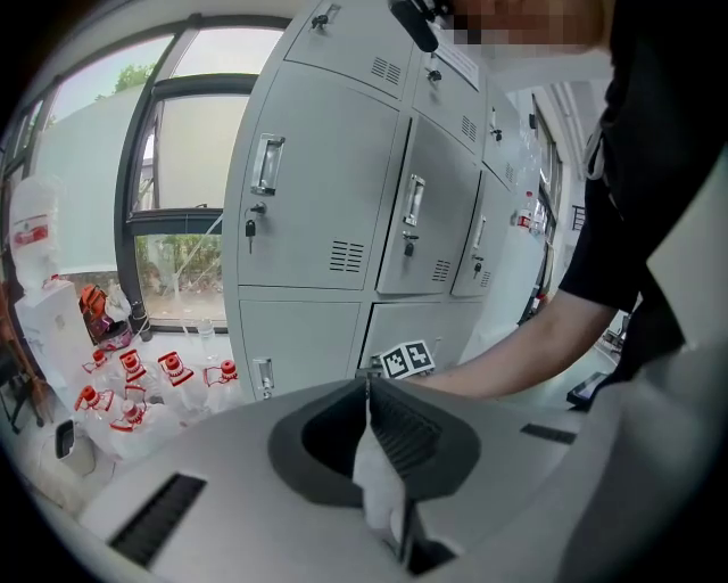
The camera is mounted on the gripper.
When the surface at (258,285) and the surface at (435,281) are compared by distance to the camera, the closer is the surface at (258,285).
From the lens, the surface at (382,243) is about 37.2 centimetres away.
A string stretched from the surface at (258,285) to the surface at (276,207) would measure 14.6 centimetres.
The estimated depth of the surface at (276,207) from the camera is 26.2 centimetres.
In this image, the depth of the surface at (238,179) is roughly 21.7 centimetres.
